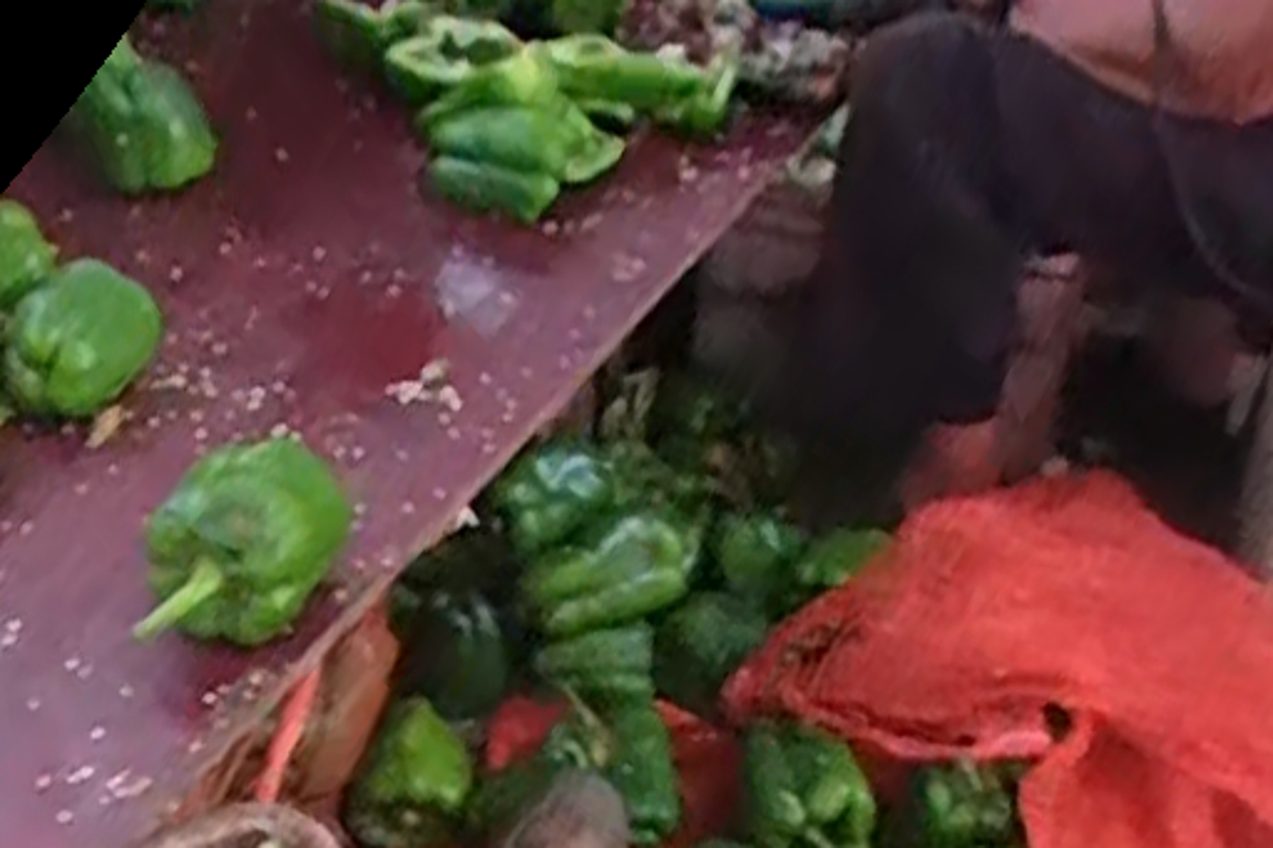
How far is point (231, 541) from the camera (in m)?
0.674
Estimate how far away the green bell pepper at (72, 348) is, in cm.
86.5
